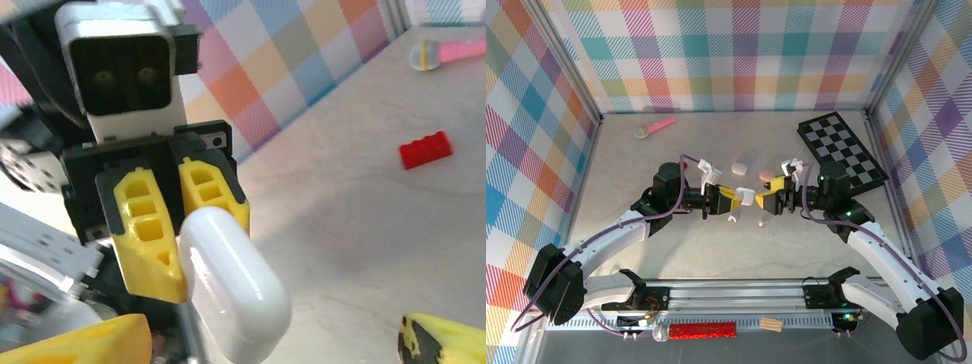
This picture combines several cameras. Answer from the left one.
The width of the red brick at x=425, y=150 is 3.4 cm.
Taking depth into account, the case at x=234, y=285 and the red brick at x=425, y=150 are 42.0 cm apart.
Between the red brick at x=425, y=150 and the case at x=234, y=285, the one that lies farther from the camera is the red brick.
